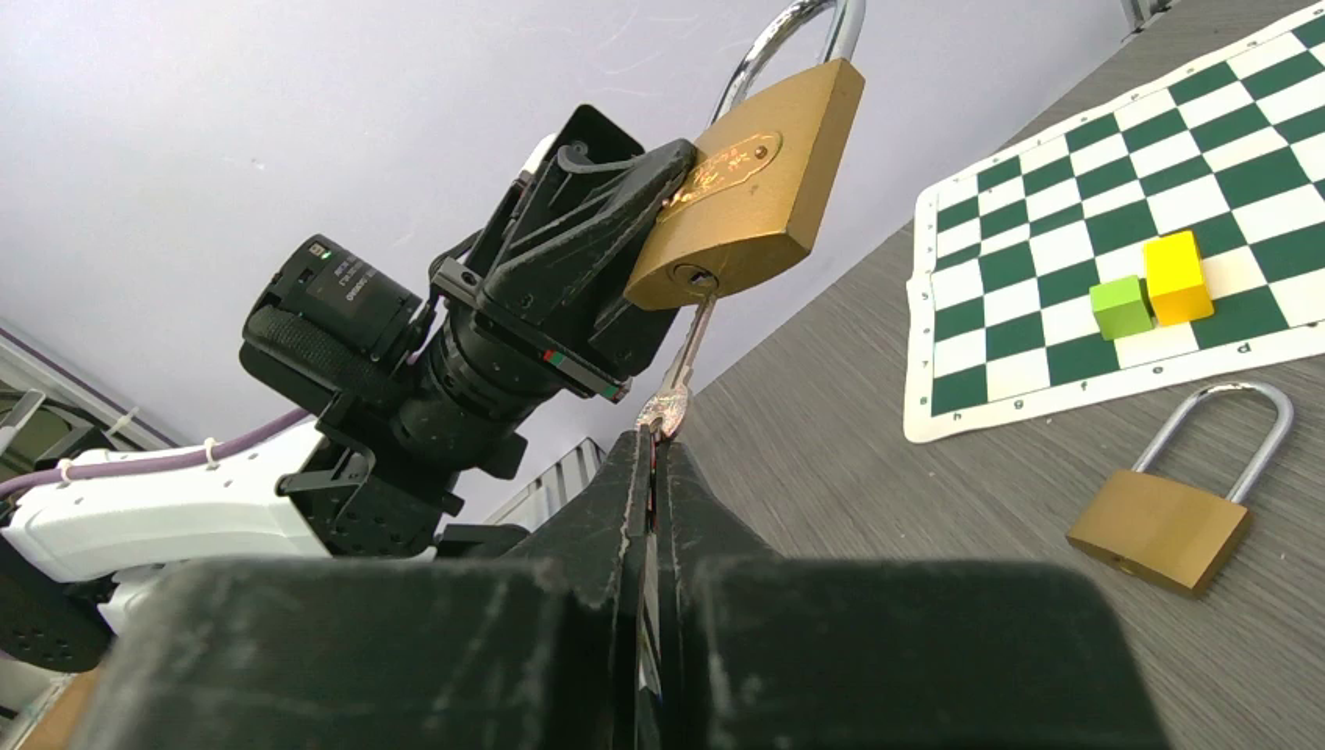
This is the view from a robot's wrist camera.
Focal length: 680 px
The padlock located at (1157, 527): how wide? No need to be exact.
Approx. 6 cm
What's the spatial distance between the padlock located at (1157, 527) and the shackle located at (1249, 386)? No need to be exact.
Approx. 9 cm
